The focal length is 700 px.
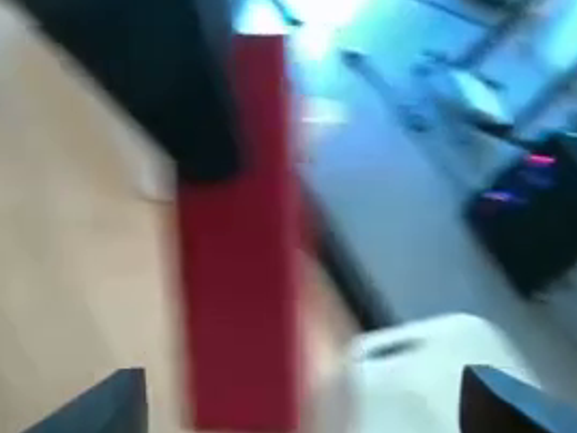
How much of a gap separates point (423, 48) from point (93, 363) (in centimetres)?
372.9

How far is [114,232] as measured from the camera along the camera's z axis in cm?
39.0

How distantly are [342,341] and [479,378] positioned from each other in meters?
0.358

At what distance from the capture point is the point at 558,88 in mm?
3394

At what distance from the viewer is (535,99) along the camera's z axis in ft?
11.374

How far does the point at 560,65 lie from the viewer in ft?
11.321

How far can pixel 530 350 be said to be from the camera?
8.425 ft

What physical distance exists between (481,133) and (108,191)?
3317 mm

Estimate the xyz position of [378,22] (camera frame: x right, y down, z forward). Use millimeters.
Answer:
(457, -995, 3731)

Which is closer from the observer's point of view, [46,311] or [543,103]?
[46,311]

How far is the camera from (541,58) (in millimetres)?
3536

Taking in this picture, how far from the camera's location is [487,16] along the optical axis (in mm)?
3752

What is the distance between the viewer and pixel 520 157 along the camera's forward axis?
285.9cm

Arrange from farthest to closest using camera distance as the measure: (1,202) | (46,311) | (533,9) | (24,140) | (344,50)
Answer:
(533,9)
(344,50)
(24,140)
(1,202)
(46,311)

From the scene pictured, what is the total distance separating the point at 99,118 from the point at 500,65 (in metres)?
3.494

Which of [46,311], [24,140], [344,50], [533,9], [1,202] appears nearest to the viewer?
[46,311]

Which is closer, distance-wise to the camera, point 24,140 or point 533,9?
point 24,140

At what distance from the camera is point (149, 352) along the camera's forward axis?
347mm

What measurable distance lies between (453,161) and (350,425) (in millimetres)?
3055

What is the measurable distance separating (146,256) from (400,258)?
2068 mm

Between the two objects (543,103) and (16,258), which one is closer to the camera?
(16,258)

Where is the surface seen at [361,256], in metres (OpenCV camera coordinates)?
(0.230, 0.131, 2.254)

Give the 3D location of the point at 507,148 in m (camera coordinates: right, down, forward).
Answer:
(1.047, -0.317, 3.464)
